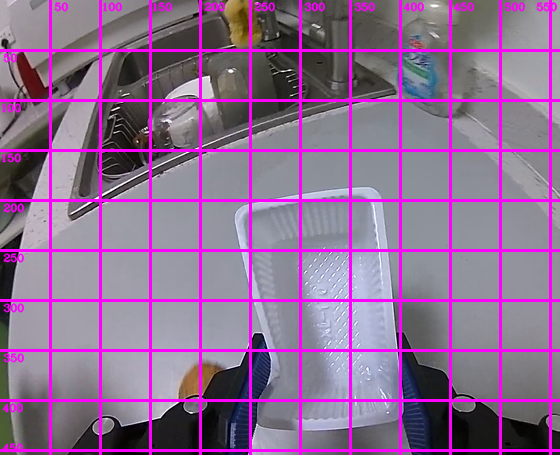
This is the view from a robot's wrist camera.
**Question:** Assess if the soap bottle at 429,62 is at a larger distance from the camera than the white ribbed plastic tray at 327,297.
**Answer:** Yes.

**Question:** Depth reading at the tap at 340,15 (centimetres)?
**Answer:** Close to 30.0 centimeters.

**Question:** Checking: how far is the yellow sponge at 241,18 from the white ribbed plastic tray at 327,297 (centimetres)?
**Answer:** They're about 46.7 centimeters apart.

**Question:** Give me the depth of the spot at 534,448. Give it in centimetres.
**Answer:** Approximately 4.5 centimeters.

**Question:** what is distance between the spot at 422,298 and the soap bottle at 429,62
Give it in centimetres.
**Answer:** roughly 23.7 centimeters

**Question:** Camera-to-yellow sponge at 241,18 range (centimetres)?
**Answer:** The yellow sponge at 241,18 sits about 41.9 centimeters away.

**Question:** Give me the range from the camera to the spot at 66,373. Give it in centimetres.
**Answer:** I'd say 18.9 centimeters.

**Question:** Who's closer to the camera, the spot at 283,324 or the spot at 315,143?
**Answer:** The spot at 283,324, I think.

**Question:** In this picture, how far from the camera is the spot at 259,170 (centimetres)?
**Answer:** About 28.2 centimeters from the camera.

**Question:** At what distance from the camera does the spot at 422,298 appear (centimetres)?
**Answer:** It's roughly 18.3 centimeters from the lens.

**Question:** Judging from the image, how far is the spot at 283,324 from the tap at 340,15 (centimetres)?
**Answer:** Straight line: 33.7 centimeters.

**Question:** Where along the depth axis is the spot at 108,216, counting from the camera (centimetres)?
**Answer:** Around 28.5 centimeters.

